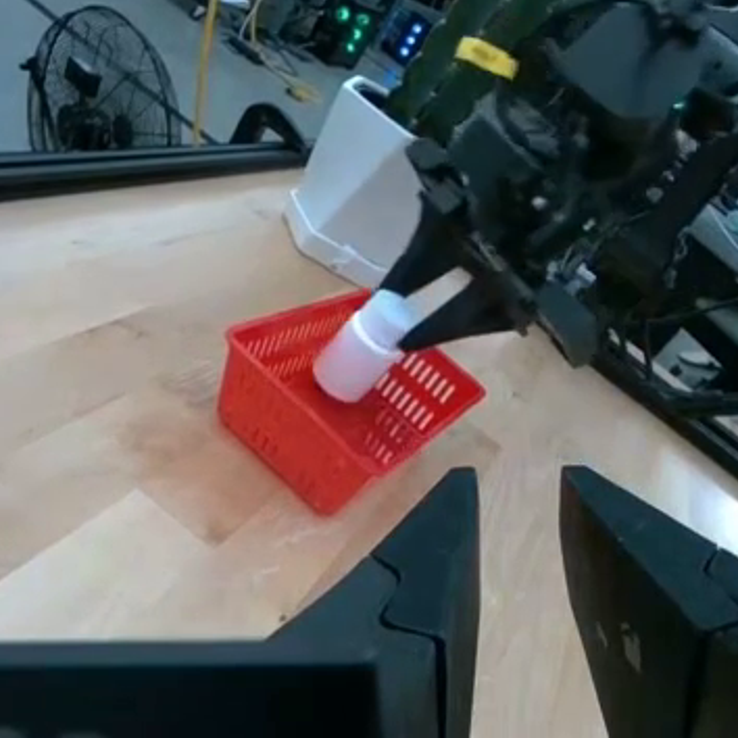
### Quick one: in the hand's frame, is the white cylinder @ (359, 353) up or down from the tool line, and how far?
79 mm down

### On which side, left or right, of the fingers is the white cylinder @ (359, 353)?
left

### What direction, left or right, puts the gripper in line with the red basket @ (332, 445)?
left

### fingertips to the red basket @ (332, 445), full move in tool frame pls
72 mm left, 100 mm down, 218 mm forward

